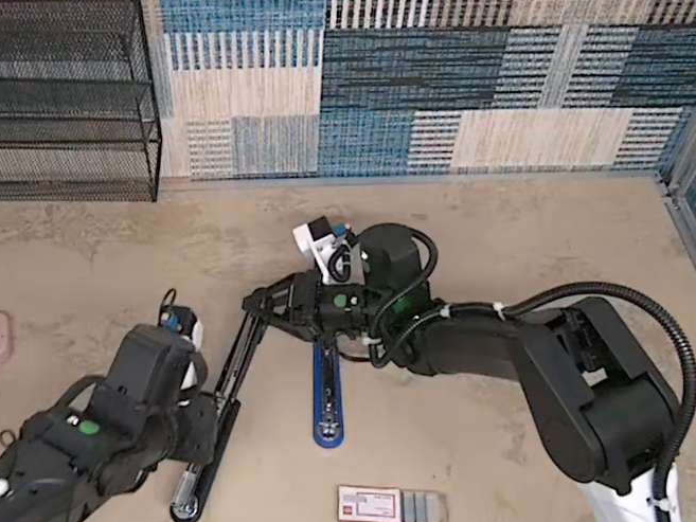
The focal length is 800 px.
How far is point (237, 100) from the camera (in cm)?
117.0
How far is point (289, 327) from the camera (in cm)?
93.6
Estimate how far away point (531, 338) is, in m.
0.64
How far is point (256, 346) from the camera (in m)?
0.98
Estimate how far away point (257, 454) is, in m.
0.95
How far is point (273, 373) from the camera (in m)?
1.02
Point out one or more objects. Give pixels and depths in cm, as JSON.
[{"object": "black wire shelf rack", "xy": [0, 83], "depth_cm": 113.5}]
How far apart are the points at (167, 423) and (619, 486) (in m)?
0.38
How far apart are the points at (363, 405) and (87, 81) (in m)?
0.59
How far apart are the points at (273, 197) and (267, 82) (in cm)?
17.9
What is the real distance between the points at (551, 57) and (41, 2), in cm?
70.0
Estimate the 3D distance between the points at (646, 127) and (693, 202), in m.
0.15
